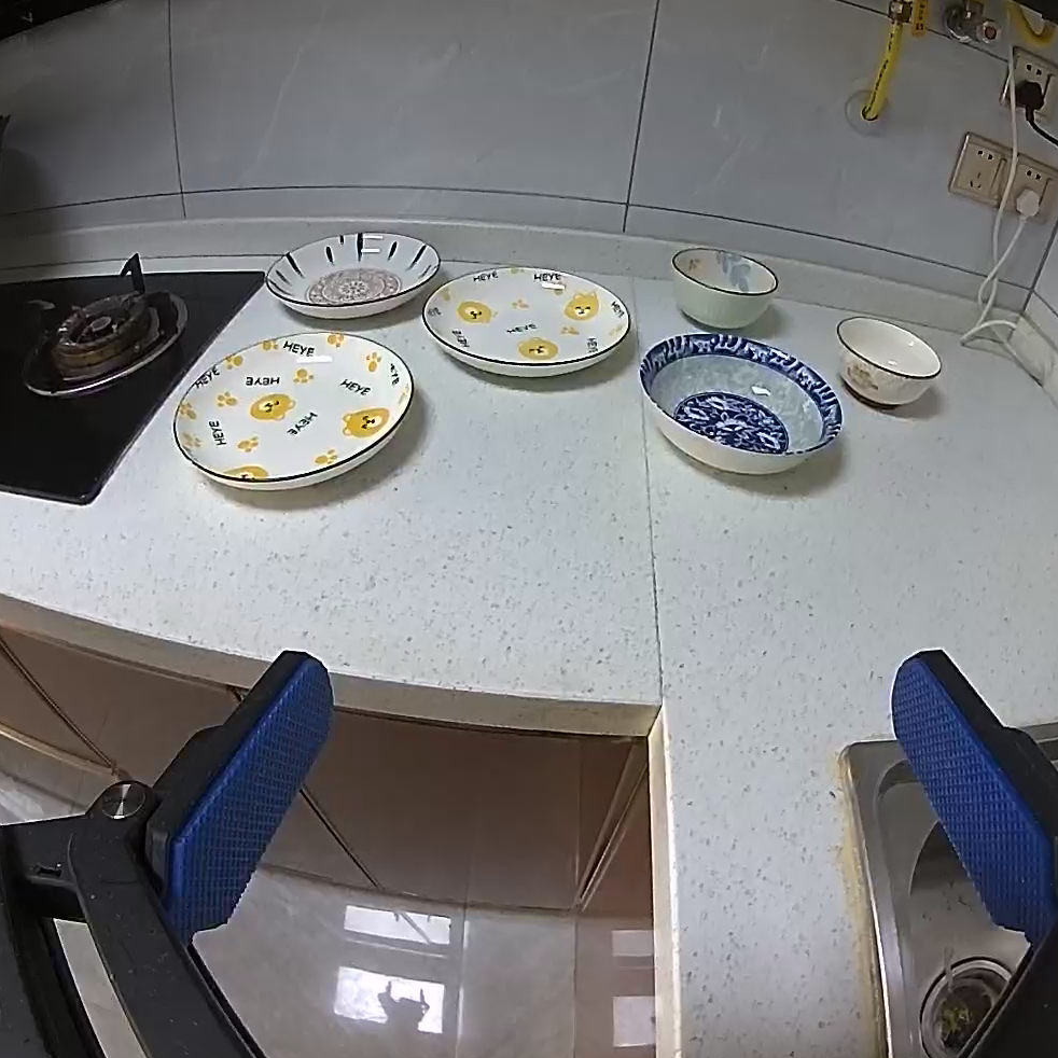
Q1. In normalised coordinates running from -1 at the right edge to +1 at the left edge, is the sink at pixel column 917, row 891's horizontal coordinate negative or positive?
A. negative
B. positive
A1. A

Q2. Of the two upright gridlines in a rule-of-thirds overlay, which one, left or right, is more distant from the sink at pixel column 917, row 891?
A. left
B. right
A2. A

